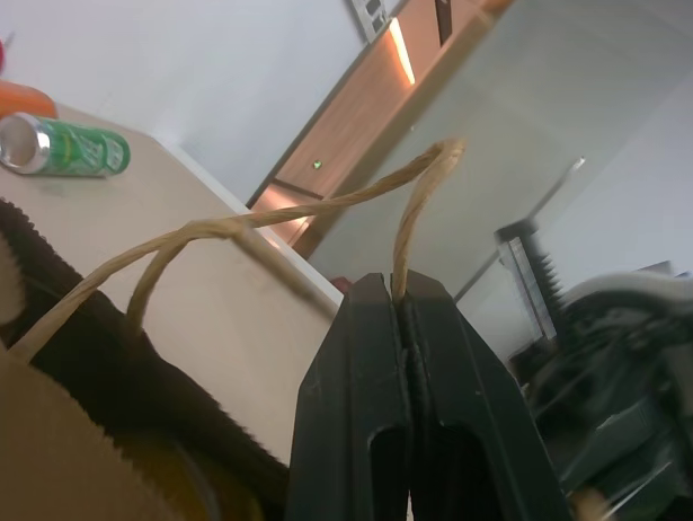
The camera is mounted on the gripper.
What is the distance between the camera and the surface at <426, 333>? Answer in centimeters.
6.9
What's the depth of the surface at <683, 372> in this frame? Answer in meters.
0.110
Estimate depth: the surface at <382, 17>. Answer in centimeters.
112.3
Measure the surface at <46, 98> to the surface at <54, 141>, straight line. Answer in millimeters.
93
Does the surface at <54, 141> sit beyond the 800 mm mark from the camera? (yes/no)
no
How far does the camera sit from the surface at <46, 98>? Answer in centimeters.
45.9
